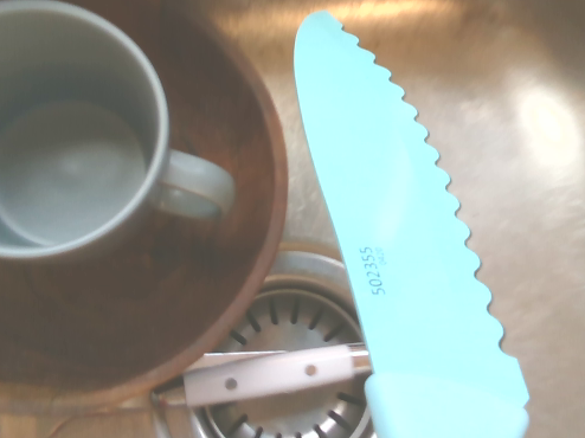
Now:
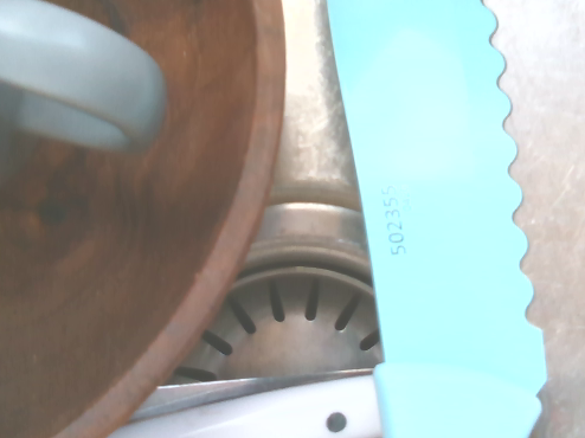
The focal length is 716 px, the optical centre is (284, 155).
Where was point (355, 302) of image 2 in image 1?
[321, 310]
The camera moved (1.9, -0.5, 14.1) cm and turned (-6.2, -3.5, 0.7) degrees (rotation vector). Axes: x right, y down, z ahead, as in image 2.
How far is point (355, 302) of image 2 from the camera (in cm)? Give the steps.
Same point in image 1: (321, 310)
Lens distortion: small
Corrected for the turn = (321, 310) rotated by (6.2, 3.5, -0.7) degrees = (365, 230)
Shift in y = 230 − 302 = -72 px
Pixels from centre = 230 − 155 = 75 px
Depth = (focal length × move down − pixels from centre × move ahead) ÷ shift = (716 × (-0.5) − 75 × 14.1) ÷ (-72) = (-358 − 1057.5) ÷ (-72) = -1415.5 ÷ (-72) = 19.7 cm
